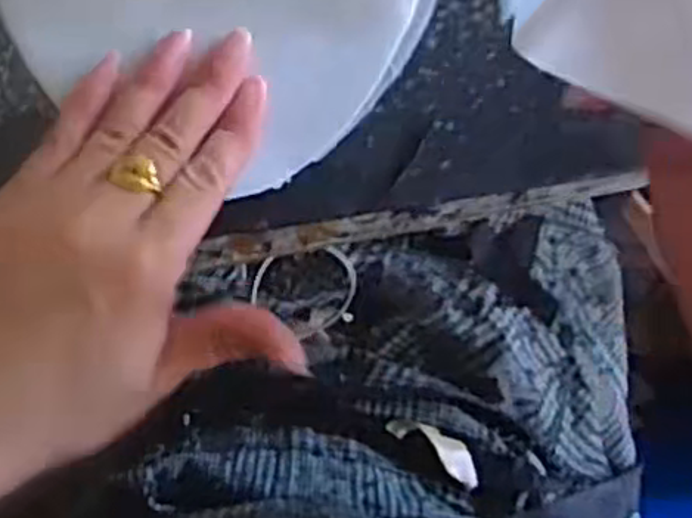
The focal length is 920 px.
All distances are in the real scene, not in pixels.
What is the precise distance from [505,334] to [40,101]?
25.4cm

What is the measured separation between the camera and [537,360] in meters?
0.483

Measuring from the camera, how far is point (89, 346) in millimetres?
282

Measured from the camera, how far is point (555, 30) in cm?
24.3

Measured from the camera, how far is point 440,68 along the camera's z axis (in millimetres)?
337

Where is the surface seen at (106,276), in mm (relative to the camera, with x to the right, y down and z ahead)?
(-75, 6, 283)

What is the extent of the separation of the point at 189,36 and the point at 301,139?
5.5cm

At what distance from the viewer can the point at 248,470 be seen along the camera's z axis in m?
0.412

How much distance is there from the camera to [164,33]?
0.317m

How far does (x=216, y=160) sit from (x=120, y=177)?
3.4 cm

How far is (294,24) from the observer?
323 mm

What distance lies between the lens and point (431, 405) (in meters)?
0.453

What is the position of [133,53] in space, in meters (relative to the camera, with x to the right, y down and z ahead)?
(-0.075, -0.073, 0.317)

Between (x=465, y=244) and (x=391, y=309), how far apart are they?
49 mm

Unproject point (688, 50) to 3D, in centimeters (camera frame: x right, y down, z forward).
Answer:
(7.8, -4.9, 22.9)

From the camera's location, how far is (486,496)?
0.446 m
